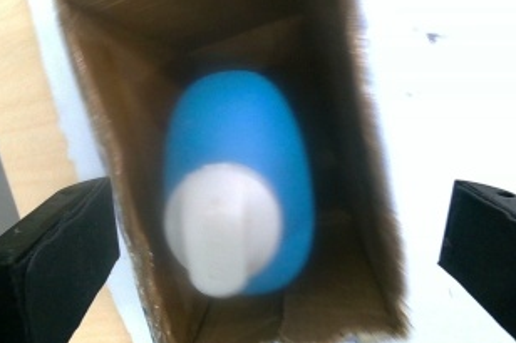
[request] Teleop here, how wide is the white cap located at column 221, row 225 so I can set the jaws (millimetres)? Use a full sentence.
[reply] The white cap located at column 221, row 225 is approximately 33 millimetres in width.
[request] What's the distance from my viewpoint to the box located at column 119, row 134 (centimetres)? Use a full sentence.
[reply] Measured from the camera, the box located at column 119, row 134 is 14.2 centimetres away.
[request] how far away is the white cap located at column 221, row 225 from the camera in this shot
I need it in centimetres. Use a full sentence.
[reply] From the viewpoint of this photo, the white cap located at column 221, row 225 is 9.6 centimetres away.
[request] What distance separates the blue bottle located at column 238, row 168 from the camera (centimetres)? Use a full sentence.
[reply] Relative to the camera, the blue bottle located at column 238, row 168 sits at a depth of 10.1 centimetres.
